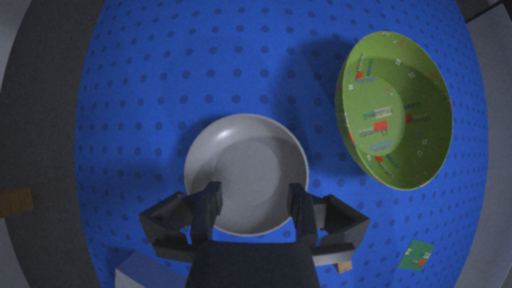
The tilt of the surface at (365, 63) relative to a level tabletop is 54°.
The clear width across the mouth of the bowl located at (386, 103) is 6.4 inches.
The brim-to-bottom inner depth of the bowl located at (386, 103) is 2.5 inches.
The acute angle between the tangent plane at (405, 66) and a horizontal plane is 63°.
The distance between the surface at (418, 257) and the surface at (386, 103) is 10.8 inches.
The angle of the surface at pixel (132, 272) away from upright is 0°.
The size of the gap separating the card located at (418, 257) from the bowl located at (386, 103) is 5.6 inches.
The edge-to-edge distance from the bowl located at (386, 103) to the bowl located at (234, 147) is 1.5 inches.
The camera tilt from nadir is 0°.
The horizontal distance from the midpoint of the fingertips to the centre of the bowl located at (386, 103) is 6.7 inches.
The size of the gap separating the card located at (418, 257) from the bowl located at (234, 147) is 9.0 inches.
